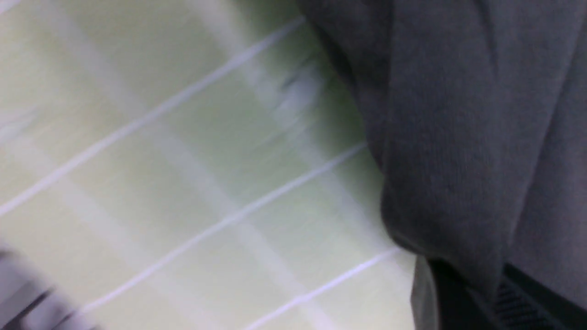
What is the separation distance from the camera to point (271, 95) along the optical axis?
15.1 cm

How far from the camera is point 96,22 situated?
5.39 inches

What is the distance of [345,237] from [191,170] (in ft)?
0.23

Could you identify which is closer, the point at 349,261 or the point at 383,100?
the point at 383,100

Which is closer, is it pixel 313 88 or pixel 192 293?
pixel 313 88

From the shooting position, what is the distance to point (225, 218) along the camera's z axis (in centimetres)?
16.7

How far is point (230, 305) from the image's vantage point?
181mm

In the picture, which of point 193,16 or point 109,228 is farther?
point 109,228

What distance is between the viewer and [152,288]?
0.17m

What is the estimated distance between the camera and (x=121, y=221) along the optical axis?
0.536ft

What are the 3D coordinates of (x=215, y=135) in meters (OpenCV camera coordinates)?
(-0.032, -0.014, 0.155)

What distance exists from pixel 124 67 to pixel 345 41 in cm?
7.6

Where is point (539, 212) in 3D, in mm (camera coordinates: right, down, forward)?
(95, 16, 166)

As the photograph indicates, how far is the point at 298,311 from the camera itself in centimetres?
18.6

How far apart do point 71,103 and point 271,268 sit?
0.10 metres

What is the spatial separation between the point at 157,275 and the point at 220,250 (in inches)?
1.13

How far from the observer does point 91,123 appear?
0.15 meters

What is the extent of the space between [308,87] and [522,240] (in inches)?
4.20

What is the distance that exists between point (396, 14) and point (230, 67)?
2.28 inches

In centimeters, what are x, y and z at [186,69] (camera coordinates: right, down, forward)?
(-4.0, -3.6, 14.5)

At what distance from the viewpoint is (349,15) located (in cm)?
13.4
